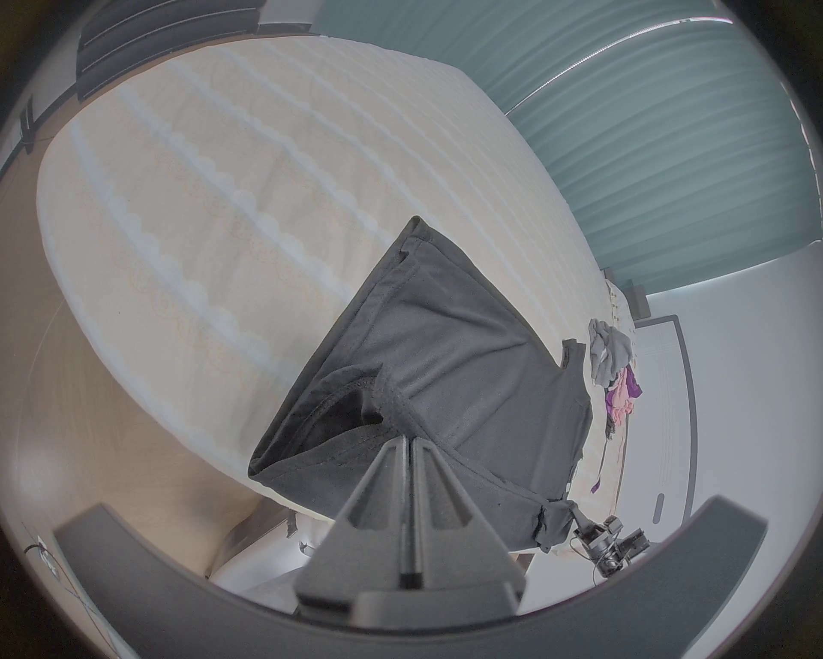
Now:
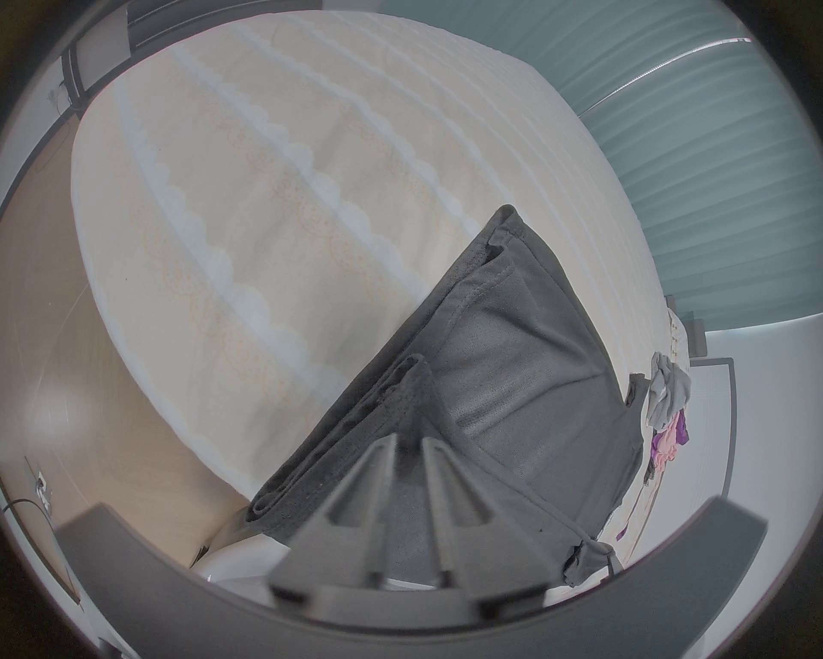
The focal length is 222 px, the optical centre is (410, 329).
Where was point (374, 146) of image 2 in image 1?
[303, 183]
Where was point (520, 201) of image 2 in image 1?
[431, 209]
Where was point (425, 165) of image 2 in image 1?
[345, 193]
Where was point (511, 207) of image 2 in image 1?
[418, 218]
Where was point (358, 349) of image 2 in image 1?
[306, 342]
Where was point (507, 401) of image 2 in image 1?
[432, 370]
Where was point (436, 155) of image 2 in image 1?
[354, 183]
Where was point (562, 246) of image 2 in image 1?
[474, 241]
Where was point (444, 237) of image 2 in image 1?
[364, 250]
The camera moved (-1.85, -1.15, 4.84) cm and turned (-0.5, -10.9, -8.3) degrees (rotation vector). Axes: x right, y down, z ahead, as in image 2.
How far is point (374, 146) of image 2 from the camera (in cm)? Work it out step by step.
Match in image 1: (303, 183)
Lens distortion: too large to triangulate
Depth ≈ 13.4 cm
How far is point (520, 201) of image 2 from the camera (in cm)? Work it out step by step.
Match in image 1: (431, 209)
Lens distortion: too large to triangulate
Depth ≈ 20.1 cm
